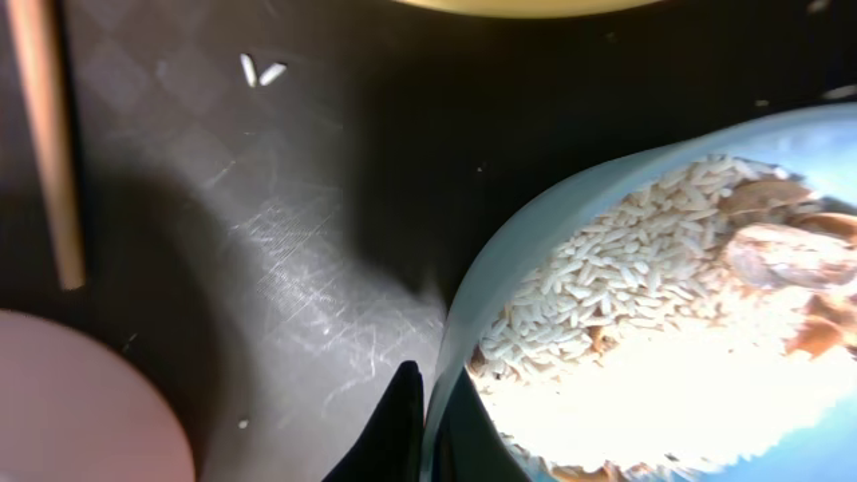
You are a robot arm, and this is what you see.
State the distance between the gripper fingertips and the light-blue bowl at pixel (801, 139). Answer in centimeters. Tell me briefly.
Measured from the fingertips, the light-blue bowl at pixel (801, 139) is 10.2 cm away.
